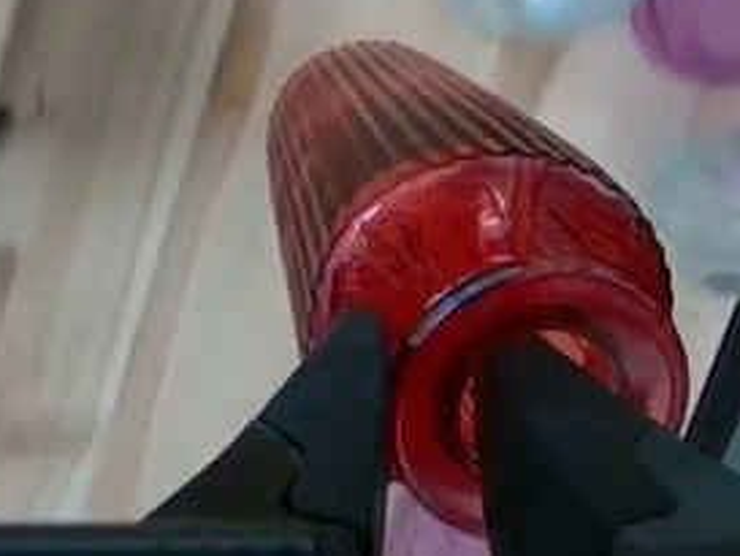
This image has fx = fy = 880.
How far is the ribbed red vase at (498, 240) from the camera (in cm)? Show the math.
True size ≈ 4.5 cm
Edges: (302, 343), (612, 181)
Size in the image = sqrt((612 - 302)^2 + (343 - 181)^2) = 350 px
Depth = focal length * true size / size in the image = 880 * 4.5 / 350 = 11.3 cm
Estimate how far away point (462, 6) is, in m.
0.31
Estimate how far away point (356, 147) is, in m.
0.13
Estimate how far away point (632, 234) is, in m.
0.11
